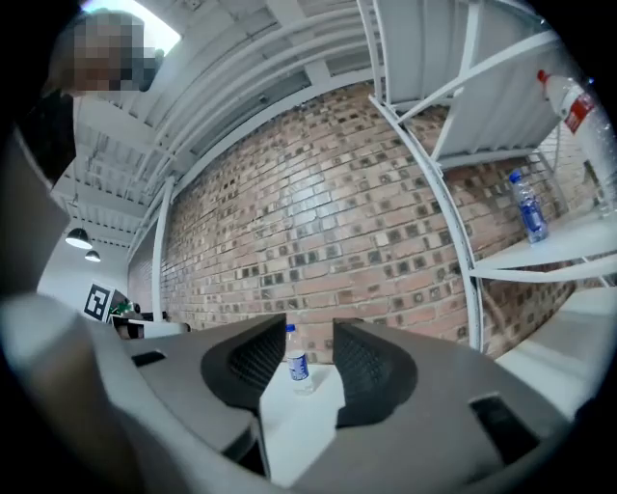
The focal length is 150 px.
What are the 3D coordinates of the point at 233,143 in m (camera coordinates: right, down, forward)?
(-0.717, -0.971, 1.115)

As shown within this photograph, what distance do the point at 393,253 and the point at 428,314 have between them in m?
0.259

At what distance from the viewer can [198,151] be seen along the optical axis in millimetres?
1657

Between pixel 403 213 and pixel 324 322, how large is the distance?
531 millimetres

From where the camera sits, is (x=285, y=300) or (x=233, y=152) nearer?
(x=285, y=300)

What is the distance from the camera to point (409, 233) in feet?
1.588

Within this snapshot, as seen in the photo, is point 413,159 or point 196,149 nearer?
point 413,159

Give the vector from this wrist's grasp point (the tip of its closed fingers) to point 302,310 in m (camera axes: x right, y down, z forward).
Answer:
(-0.026, 0.218, 0.483)

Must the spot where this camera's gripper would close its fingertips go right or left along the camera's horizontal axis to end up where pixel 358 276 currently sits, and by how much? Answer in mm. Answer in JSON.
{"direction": "right", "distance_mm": 189}

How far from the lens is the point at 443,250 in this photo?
16.68 inches

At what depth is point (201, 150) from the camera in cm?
165.9

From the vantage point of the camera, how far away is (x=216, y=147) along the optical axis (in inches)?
50.19

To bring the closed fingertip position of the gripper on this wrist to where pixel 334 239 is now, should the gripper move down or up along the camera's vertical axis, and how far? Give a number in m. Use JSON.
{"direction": "up", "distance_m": 0.080}

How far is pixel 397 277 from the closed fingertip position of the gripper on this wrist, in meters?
0.495

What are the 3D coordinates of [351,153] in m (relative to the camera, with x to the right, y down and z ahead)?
(0.202, -0.451, 0.629)

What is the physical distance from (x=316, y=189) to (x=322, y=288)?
44.8 centimetres

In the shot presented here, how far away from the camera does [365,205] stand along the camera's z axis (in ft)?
1.853

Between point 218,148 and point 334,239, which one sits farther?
point 218,148

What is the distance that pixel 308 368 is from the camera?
0.504 m

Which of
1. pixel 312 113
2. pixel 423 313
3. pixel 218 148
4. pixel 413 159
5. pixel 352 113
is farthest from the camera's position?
pixel 218 148

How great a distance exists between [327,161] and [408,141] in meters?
0.388

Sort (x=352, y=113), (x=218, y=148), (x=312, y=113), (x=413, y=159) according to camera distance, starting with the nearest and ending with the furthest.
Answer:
(x=413, y=159), (x=352, y=113), (x=312, y=113), (x=218, y=148)

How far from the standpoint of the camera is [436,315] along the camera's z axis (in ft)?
1.300

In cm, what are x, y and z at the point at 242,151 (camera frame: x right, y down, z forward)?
(-55.1, -77.0, 100.8)

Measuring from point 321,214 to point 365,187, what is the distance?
22.5 centimetres

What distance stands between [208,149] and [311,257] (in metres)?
2.376

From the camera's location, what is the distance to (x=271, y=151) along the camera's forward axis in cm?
85.6
